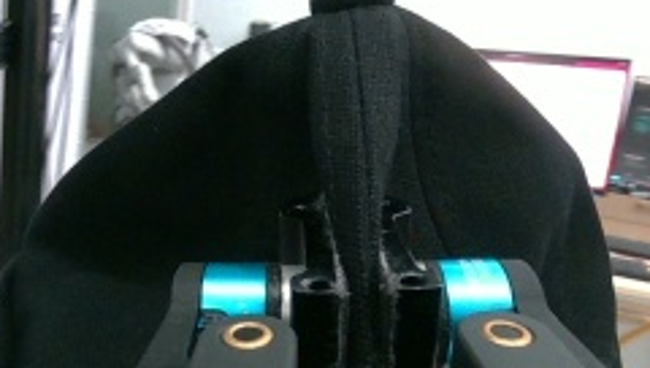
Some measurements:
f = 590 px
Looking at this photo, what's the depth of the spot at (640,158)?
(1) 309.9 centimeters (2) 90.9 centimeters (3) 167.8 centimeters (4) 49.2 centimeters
3
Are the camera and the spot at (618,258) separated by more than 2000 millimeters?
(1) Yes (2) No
2
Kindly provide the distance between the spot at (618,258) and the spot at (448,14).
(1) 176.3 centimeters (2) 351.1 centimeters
1
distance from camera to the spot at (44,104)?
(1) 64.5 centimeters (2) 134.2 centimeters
2
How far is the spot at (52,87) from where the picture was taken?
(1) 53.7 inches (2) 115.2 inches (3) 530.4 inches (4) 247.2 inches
1
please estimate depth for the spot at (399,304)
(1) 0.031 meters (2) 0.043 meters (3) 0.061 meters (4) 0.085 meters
4
